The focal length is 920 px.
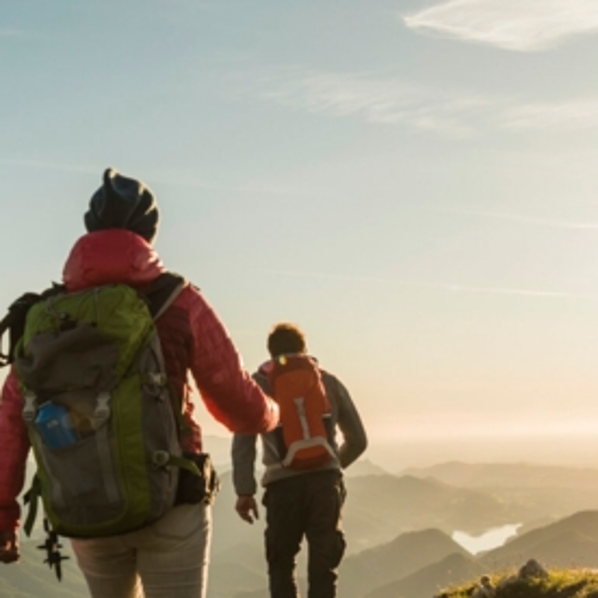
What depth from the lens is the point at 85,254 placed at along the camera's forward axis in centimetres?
582

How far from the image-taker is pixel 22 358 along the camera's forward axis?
18.1 feet

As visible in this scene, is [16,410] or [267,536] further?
[267,536]

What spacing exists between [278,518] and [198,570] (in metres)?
5.11

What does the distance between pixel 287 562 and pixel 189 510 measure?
18.8 feet

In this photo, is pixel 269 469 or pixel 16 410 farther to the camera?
pixel 269 469

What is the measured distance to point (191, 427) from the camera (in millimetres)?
5884

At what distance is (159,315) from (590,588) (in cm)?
814

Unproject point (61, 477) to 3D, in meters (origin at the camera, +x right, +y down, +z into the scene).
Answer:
(-1.44, 1.09, 5.36)

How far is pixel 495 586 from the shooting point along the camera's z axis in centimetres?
1282

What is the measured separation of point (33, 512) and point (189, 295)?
174cm

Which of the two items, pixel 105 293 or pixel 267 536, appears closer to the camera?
pixel 105 293

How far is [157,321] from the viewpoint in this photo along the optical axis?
18.9 ft

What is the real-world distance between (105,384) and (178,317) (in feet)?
2.36

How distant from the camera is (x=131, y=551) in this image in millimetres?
5749

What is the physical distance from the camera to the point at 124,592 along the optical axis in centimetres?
583

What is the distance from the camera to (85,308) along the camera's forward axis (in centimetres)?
553

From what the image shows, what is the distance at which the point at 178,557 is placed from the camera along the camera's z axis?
5.62 m

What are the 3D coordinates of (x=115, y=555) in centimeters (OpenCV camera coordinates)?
(-118, 166, 569)

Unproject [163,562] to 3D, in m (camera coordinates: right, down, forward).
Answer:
(-0.85, 1.66, 5.61)

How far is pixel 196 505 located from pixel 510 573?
882 centimetres
